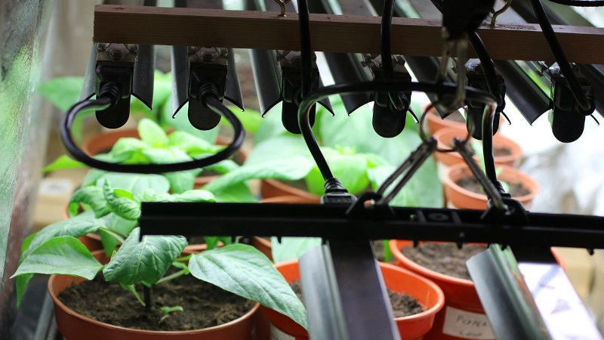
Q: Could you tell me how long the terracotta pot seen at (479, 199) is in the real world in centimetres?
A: 12.3 centimeters.
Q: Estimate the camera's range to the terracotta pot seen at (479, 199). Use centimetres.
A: 116.6 centimeters.
